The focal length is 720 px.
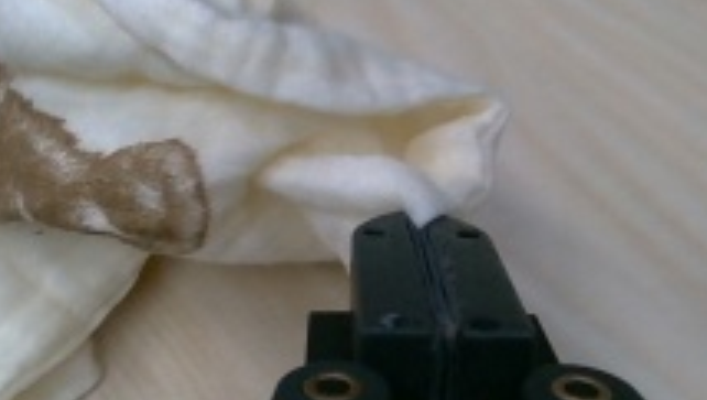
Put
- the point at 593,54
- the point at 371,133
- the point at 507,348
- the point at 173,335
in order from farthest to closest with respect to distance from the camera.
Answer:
1. the point at 593,54
2. the point at 173,335
3. the point at 371,133
4. the point at 507,348

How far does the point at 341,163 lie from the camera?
103 millimetres

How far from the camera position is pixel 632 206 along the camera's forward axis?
16.1 centimetres

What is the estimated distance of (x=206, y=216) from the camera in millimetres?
121

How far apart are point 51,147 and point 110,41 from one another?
0.067ft

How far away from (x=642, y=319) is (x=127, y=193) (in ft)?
0.342

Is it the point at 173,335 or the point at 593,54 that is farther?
the point at 593,54

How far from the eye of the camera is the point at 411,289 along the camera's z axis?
0.084 meters

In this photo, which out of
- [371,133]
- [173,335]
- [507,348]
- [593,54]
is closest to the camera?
[507,348]

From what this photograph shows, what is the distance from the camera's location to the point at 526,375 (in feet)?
0.243

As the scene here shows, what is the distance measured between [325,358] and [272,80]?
4.2 centimetres

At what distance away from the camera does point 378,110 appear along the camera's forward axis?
0.102m

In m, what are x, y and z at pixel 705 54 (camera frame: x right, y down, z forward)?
(0.089, -0.037, 0.184)

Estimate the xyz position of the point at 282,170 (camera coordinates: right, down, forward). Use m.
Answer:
(-0.011, -0.005, 0.111)

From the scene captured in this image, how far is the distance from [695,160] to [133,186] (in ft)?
0.412

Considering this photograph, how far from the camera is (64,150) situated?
120 millimetres

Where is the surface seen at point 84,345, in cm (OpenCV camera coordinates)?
(-5.5, 3.0, 14.5)

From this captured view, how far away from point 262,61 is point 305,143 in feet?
0.043

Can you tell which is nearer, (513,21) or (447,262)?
(447,262)

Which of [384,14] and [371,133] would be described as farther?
[384,14]

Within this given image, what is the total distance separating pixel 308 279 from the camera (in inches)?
6.08

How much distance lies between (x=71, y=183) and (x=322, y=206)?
0.043 metres

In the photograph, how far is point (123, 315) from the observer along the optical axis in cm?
15.2
